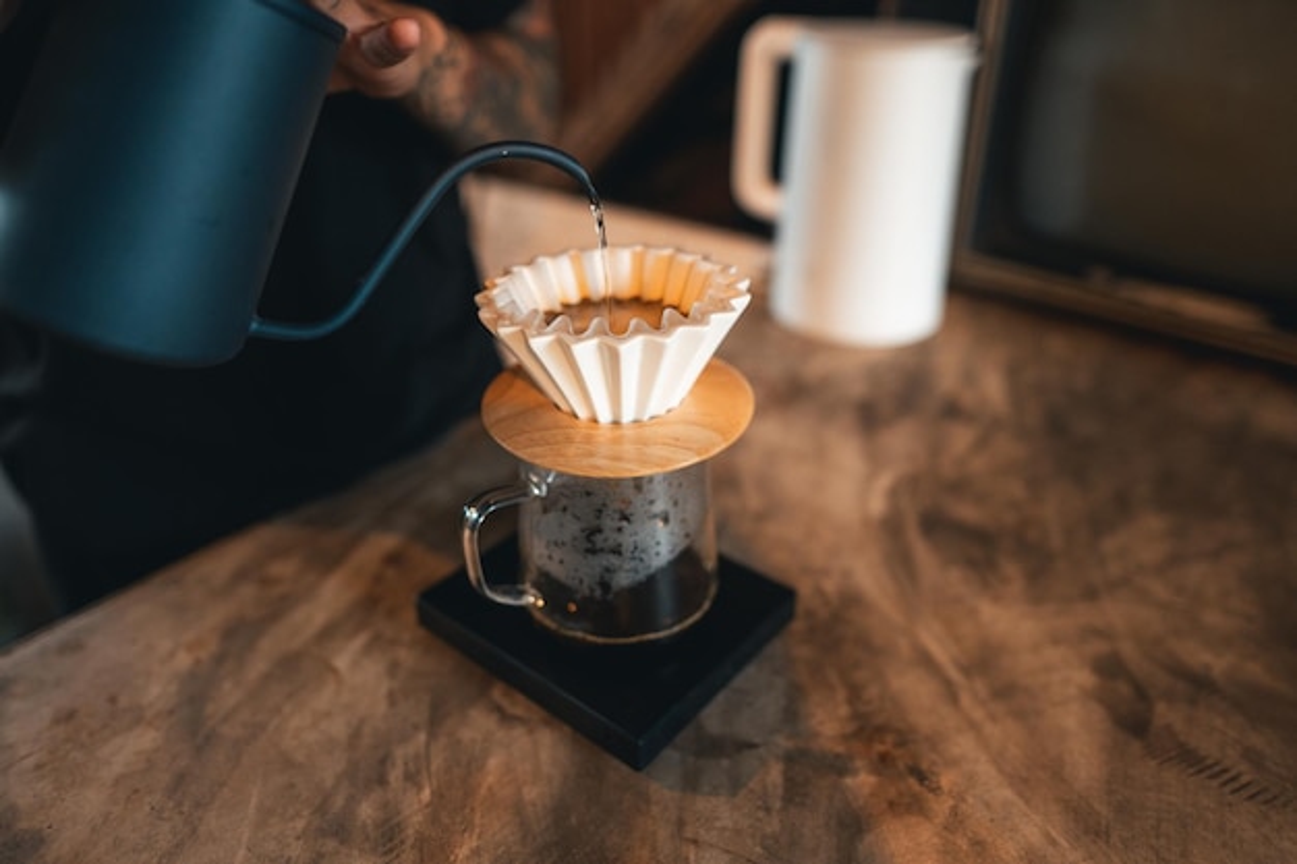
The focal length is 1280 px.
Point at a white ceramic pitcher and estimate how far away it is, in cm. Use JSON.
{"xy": [856, 170], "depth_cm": 92.3}
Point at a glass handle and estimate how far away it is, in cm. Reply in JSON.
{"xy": [473, 543], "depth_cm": 59.3}
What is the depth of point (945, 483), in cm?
81.4
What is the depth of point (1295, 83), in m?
0.88
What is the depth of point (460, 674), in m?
0.65
